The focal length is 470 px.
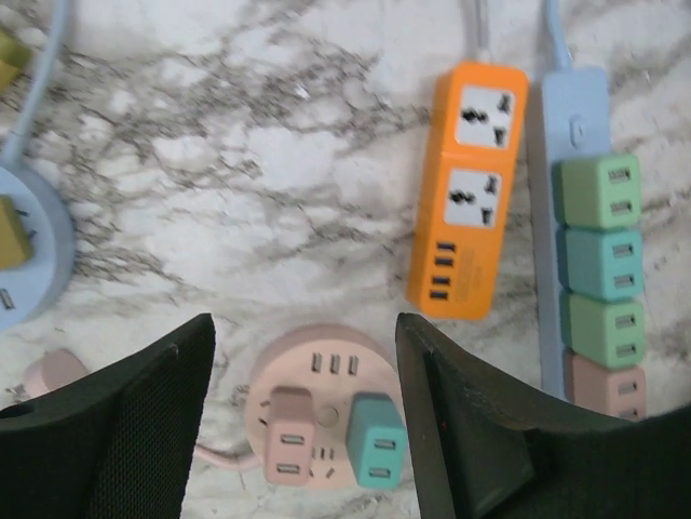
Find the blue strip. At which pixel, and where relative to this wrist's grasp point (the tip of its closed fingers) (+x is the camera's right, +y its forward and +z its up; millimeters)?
(574, 114), offset (157, 150, 112)

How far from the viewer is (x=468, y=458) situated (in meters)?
0.079

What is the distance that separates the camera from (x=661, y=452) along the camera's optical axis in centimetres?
4.0

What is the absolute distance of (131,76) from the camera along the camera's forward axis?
28.3 centimetres

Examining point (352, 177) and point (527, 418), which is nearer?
point (527, 418)

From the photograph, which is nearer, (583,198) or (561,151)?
(583,198)

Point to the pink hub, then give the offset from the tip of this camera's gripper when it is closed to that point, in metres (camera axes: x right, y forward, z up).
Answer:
[325, 373], offset (0.000, 0.153, -0.053)

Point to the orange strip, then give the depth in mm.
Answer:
(460, 281), 303 mm

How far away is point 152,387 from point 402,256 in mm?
249

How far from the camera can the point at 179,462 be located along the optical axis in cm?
11.0

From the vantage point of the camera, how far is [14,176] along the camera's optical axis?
256mm

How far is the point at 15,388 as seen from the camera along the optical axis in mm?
303

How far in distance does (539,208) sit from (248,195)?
19.5 centimetres

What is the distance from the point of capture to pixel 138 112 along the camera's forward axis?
0.942 ft

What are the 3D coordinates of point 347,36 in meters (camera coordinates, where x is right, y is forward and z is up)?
(0.001, 0.298, 0.142)

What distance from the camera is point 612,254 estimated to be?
0.268 meters

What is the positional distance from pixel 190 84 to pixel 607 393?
31.7 centimetres

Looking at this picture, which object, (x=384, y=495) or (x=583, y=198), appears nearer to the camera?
(x=583, y=198)

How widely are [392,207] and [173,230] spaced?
146mm

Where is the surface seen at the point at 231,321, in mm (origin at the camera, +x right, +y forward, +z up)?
(-78, 317, -42)
